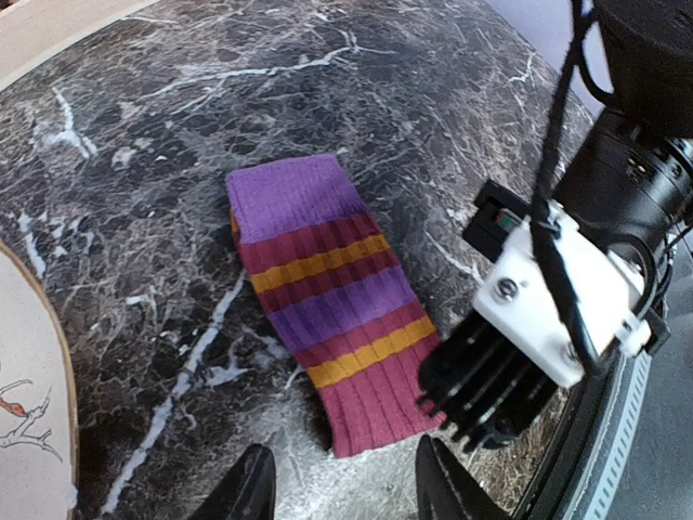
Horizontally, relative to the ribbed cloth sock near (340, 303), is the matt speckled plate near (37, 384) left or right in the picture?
Left

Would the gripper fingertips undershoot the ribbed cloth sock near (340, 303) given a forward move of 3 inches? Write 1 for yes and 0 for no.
1

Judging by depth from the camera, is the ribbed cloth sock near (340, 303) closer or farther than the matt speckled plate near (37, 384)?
Farther

